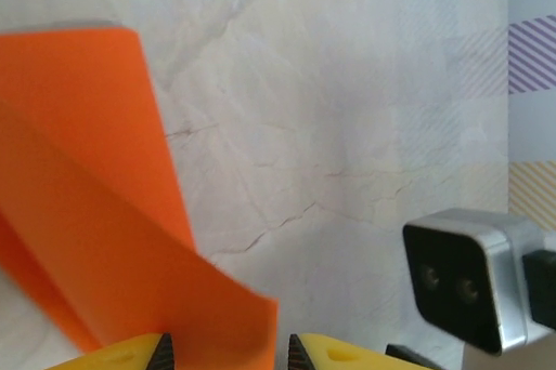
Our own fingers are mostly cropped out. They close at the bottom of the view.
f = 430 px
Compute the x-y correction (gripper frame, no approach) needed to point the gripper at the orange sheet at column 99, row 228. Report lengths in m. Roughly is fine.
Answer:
0.03 to the left; 0.03 up
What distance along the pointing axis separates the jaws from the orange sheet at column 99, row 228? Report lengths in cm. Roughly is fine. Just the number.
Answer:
1
